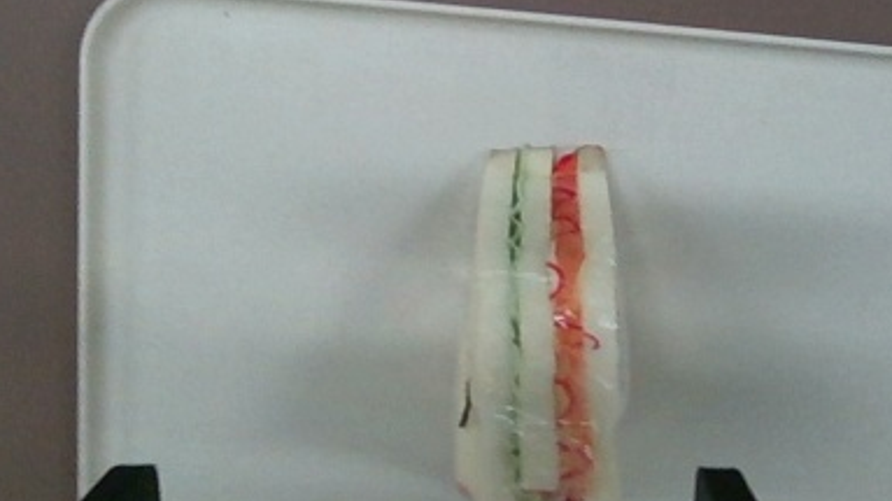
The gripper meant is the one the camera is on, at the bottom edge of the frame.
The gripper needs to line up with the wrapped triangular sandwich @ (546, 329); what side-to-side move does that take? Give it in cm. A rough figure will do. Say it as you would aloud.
right three centimetres
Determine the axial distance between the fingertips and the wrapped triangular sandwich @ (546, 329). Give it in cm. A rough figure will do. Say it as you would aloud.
fifteen centimetres
